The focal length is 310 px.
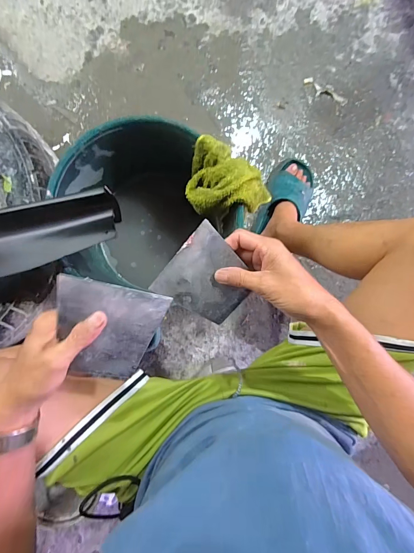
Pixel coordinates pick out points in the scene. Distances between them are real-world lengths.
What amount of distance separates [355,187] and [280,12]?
502 millimetres

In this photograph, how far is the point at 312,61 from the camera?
2.670ft

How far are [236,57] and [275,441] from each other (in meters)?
0.896

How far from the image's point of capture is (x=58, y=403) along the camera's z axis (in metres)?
0.423

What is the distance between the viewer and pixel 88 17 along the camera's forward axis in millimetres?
794

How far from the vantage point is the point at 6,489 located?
0.969ft

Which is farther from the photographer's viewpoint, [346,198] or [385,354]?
[346,198]

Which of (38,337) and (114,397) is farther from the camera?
(114,397)

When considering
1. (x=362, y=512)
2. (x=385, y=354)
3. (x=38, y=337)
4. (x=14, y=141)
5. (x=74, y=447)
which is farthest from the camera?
(x=14, y=141)

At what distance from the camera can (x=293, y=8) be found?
2.676ft

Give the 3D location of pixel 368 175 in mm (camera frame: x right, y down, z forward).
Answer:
(431, -269, 822)

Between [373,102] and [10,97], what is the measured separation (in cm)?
91.7

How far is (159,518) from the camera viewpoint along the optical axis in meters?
0.302

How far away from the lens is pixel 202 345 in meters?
0.804

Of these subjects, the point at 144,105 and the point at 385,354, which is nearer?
the point at 385,354

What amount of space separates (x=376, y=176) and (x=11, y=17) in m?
1.032

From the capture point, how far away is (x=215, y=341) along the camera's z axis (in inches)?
31.74

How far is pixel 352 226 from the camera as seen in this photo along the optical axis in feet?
1.707

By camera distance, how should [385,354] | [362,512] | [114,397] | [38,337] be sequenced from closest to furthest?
[362,512] < [38,337] < [385,354] < [114,397]

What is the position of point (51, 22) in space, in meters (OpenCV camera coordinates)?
(-0.399, -0.652, 0.792)

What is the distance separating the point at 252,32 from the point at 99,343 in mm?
898

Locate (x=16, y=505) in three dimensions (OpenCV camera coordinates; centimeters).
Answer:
(-18.7, 22.4, 30.2)

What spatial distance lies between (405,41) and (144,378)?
106.6 centimetres
